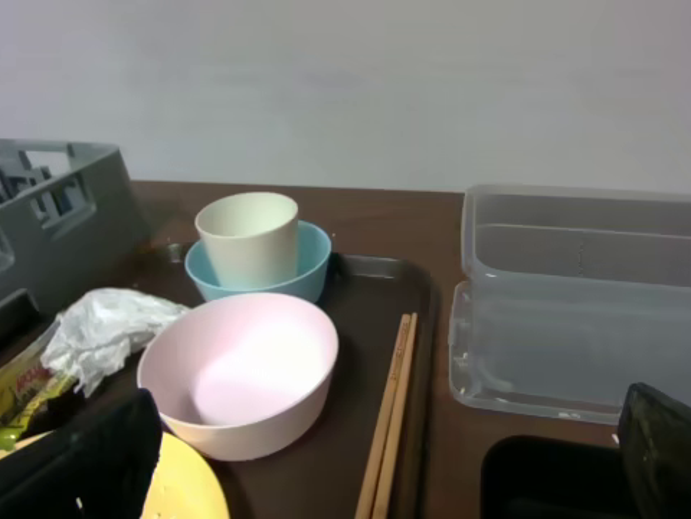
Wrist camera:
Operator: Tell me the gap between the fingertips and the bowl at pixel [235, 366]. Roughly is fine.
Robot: 26 cm
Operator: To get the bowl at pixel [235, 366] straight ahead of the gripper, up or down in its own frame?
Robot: down
